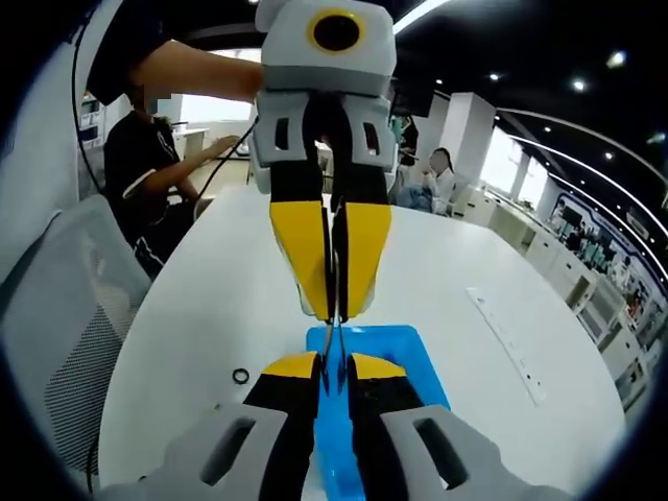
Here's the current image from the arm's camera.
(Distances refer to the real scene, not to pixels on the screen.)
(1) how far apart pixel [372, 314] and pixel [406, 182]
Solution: 2278 millimetres
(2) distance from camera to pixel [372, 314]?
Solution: 306 millimetres
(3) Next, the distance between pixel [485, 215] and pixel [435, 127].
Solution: 2313 millimetres
